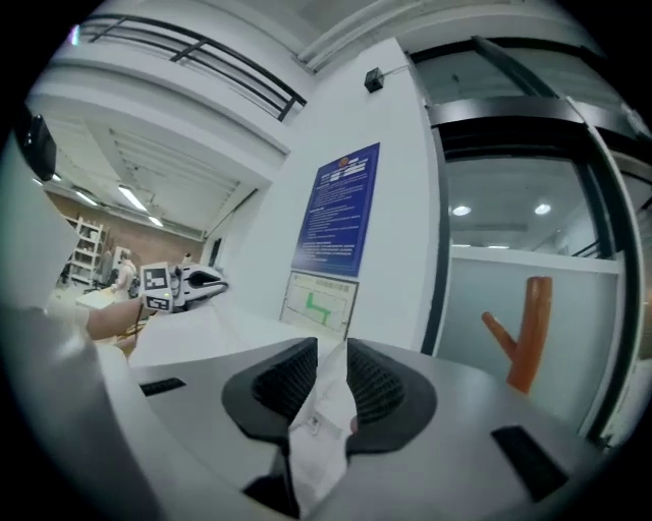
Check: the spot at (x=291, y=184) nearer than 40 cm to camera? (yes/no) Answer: no
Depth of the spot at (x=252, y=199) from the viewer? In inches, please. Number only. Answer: 55.6
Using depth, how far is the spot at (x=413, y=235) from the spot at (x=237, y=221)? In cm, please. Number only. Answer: 188.5
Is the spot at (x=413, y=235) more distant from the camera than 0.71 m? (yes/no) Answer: no
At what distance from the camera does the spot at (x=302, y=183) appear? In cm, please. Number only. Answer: 71.4
